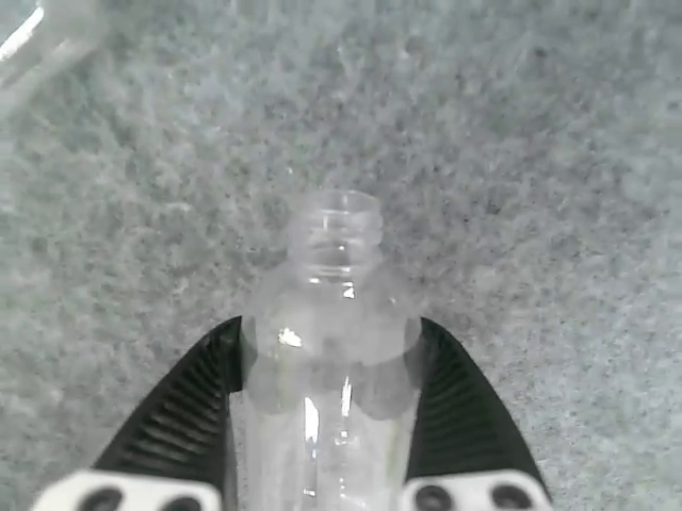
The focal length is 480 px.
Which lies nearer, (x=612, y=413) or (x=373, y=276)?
(x=373, y=276)

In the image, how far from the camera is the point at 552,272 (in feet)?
0.462

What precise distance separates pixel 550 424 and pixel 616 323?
4.0 cm

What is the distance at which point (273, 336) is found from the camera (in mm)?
127

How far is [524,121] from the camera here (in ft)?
0.412

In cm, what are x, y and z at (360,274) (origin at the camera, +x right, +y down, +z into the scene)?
(0.3, 0.5, 12.5)

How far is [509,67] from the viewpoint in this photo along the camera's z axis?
121 mm

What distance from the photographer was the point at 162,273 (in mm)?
132

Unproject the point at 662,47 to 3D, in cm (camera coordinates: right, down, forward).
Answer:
(7.9, -5.3, 12.1)

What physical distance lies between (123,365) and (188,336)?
0.83 inches

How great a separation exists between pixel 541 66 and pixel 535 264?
0.176ft

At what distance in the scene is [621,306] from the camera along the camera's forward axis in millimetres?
147

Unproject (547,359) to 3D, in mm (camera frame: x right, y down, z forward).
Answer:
(62, 32, 151)

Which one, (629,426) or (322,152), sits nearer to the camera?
(322,152)

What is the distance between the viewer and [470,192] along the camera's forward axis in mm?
131

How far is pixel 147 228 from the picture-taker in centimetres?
12.8

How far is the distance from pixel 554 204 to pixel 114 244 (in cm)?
12.0

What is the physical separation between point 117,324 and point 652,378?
16.6 centimetres

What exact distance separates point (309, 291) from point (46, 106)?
78 mm

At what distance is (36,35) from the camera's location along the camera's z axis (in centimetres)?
11.1
